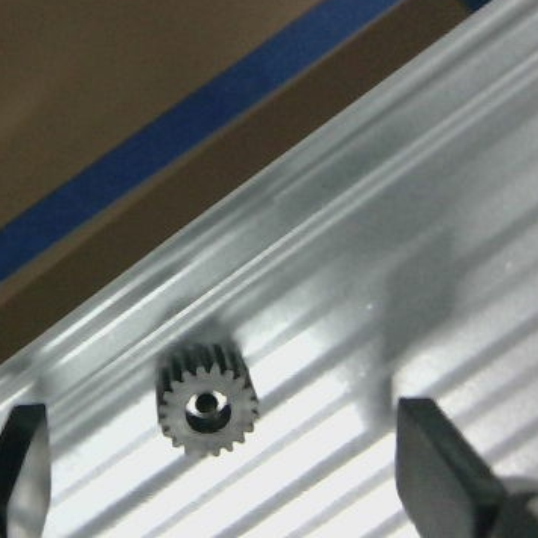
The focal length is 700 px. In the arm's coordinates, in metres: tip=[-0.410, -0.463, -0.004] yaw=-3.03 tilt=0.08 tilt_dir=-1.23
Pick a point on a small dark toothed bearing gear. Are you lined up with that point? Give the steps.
Small dark toothed bearing gear: at (204, 404)
Going straight down, the gripper lands at: (219, 428)
Offset right in the image ~ -0.004 m
Offset up in the image ~ 0.008 m
Image right, in the arm's axes = (cos(yaw), sin(yaw)) = (cos(-3.03), sin(-3.03)) = (-0.994, -0.111)
Image up, in the arm's axes = (-sin(yaw), cos(yaw)) = (0.111, -0.994)
Move = offset right * image right + offset up * image up = -0.004 * (-0.994, -0.111) + 0.008 * (0.111, -0.994) = (0.005, -0.008) m
New position = tip + move = (-0.410, -0.463) + (0.005, -0.008) = (-0.405, -0.471) m
Distance to move = sqrt(0.005**2 + (-0.008)**2) = 0.009 m
Lined up (within 0.02 m)? 0.009 < 0.02, so yes
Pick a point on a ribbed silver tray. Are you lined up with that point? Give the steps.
Ribbed silver tray: at (528, 266)
Going straight down, the gripper lands at: (219, 428)
Offset right in the image ~ 0.068 m
Offset up in the image ~ 0.037 m
Image right, in the arm's axes = (cos(yaw), sin(yaw)) = (cos(-3.03), sin(-3.03)) = (-0.994, -0.111)
Image up, in the arm's axes = (-sin(yaw), cos(yaw)) = (0.111, -0.994)
Move = offset right * image right + offset up * image up = 0.068 * (-0.994, -0.111) + 0.037 * (0.111, -0.994) = (-0.063, -0.044) m
New position = tip + move = (-0.410, -0.463) + (-0.063, -0.044) = (-0.473, -0.507) m
Distance to move = sqrt((-0.063)**2 + (-0.044)**2) = 0.077 m
Lined up (within 0.02 m)? 0.077 >= 0.02, so no
